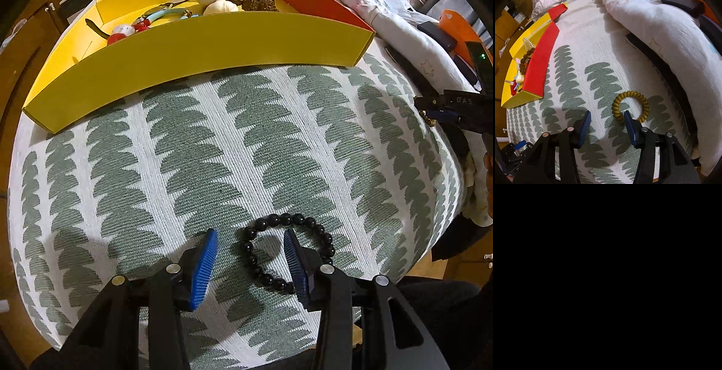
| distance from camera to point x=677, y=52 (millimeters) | 67 |
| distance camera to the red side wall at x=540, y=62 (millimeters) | 149 |
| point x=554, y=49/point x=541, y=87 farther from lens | point x=554, y=49 |
